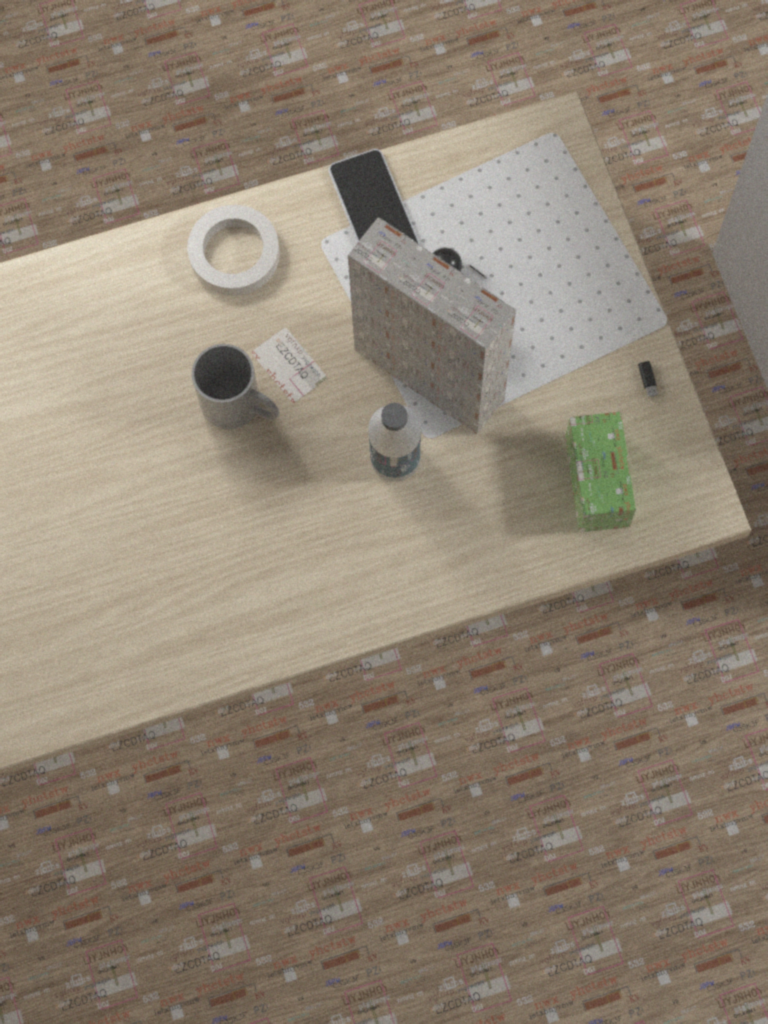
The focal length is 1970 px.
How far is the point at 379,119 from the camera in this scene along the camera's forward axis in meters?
3.343

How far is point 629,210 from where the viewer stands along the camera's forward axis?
10.786 feet

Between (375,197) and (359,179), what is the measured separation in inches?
1.27

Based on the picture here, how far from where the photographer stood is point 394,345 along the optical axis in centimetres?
232.3

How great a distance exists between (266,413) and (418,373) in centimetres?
19.2

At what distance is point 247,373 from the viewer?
2.402 metres

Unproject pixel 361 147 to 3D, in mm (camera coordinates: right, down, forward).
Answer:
(-38, -615, 3328)

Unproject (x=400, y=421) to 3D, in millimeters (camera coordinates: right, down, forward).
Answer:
(19, -103, 2249)

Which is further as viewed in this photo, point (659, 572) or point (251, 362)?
point (659, 572)

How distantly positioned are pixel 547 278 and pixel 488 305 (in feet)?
1.093

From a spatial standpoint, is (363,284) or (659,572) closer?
(363,284)

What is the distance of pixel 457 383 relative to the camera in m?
2.291

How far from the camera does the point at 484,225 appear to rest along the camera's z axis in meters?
2.485

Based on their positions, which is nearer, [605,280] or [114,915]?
[605,280]

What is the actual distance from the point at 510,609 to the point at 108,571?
0.483 m

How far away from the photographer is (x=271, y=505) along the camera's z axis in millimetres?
2382

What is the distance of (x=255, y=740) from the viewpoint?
3.034m
